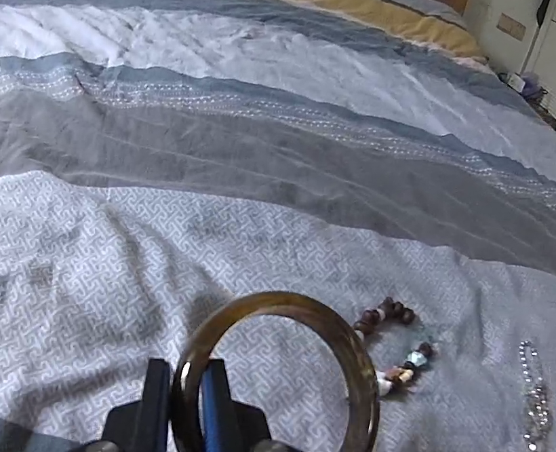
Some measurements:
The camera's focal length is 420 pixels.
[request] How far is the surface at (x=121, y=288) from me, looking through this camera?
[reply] 8.3 inches, roughly.
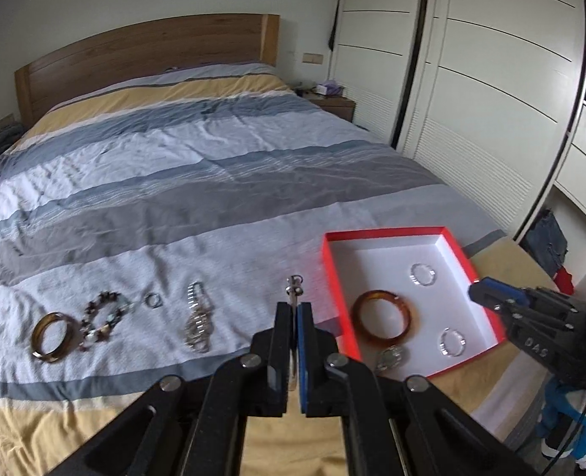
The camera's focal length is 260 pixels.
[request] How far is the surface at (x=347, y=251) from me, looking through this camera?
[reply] 14.1 inches, roughly.
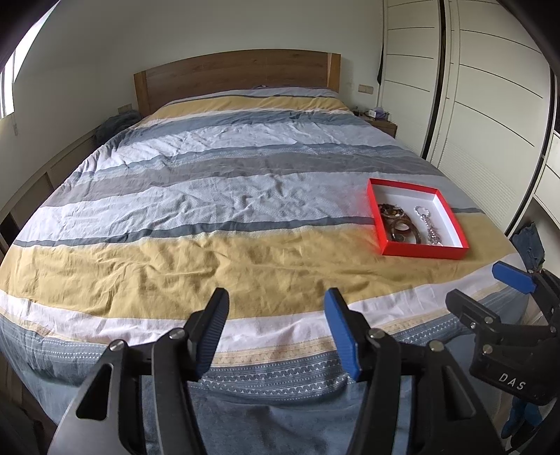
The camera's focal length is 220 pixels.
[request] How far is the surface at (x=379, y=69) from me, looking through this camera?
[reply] 59.0 inches, roughly.
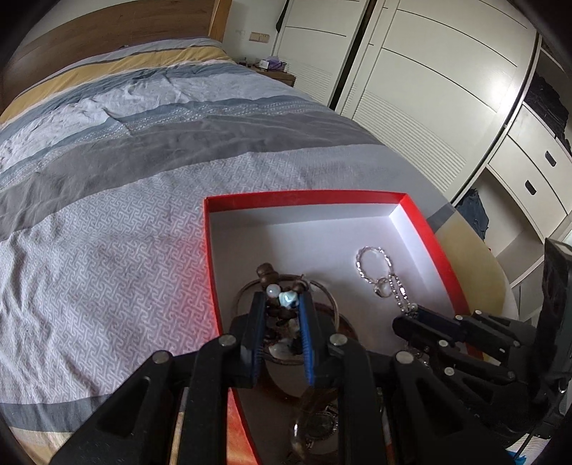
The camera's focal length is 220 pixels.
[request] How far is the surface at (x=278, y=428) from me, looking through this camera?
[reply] 3.9 inches, roughly.
